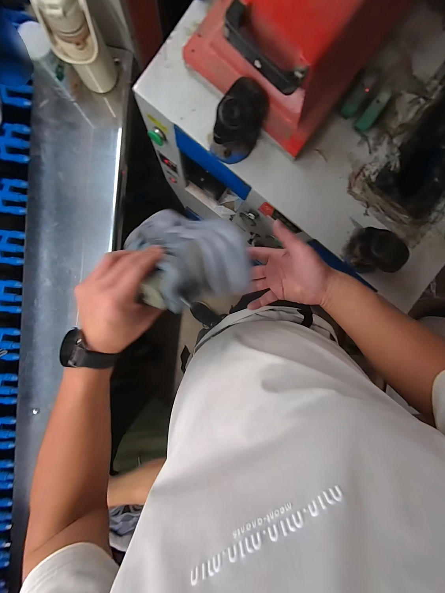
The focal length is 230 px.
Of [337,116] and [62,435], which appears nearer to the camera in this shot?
[62,435]

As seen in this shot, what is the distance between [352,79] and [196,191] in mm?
523

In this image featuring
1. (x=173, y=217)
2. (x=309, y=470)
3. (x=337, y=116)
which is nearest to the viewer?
(x=309, y=470)

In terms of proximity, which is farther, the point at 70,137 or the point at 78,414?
the point at 70,137

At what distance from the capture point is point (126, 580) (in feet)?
0.62

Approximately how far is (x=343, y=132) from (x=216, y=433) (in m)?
0.63

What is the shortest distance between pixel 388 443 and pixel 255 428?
0.11 m

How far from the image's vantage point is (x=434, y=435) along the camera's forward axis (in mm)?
193

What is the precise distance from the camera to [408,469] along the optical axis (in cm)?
16.1

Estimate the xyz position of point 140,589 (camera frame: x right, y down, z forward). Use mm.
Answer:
(-64, 227, 177)

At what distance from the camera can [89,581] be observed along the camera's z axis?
216mm

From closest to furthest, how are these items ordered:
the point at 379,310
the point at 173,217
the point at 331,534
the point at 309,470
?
1. the point at 331,534
2. the point at 309,470
3. the point at 379,310
4. the point at 173,217

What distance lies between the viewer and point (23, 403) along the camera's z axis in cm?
66.0

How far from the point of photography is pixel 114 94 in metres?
0.62

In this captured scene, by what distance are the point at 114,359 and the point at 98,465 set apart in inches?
5.60

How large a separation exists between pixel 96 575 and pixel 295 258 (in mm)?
410

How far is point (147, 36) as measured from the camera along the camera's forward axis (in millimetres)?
768

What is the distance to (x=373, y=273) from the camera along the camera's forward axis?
1.814ft

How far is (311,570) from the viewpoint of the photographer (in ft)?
0.45

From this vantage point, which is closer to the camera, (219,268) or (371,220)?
(219,268)

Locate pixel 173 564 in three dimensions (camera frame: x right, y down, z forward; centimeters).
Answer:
(-3.7, 20.5, 17.5)

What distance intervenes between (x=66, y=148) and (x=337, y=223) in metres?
0.72

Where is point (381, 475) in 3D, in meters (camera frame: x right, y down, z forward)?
(0.112, 0.126, 0.160)
